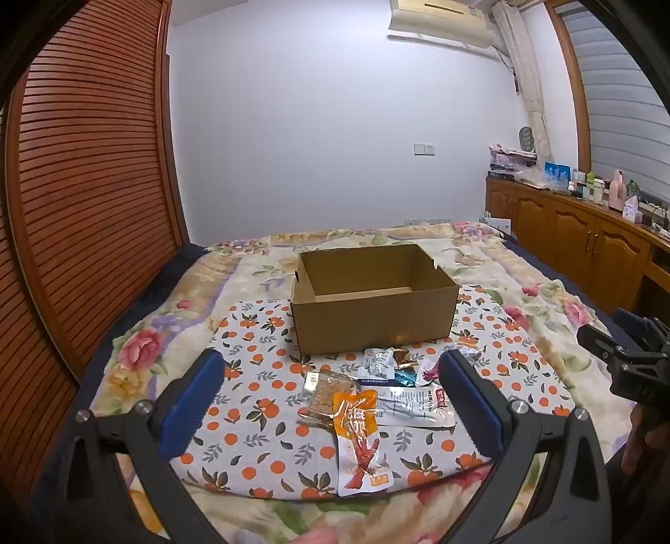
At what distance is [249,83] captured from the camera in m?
1.45

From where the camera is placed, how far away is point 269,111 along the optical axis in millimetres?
1580

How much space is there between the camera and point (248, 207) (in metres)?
1.90

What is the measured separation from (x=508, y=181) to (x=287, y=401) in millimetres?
2070

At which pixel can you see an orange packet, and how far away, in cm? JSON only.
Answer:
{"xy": [361, 440], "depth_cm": 29.5}

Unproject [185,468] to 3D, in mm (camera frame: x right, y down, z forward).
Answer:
(-215, 279, 251)

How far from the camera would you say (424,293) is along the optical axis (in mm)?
437

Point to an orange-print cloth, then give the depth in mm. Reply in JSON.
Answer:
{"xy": [260, 343], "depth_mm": 526}

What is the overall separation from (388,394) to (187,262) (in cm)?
81.8

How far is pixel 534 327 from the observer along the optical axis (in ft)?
1.59

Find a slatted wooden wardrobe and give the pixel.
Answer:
(84, 201)

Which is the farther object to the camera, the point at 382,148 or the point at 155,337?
the point at 382,148

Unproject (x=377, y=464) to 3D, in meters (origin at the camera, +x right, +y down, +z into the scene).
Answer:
(0.059, 0.241, 0.265)

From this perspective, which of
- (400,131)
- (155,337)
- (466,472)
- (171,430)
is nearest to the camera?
(171,430)

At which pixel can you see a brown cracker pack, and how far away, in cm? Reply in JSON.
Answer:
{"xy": [327, 389], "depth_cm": 38.1}

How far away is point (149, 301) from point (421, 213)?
197.1 cm

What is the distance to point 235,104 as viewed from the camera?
4.988ft

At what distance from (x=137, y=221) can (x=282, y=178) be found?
1.31m

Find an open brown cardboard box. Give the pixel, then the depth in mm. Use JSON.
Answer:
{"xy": [375, 308], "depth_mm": 440}

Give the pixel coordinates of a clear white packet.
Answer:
(413,405)

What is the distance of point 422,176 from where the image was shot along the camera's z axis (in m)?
1.85

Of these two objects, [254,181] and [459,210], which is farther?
[459,210]

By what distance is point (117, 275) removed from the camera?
57.8 cm
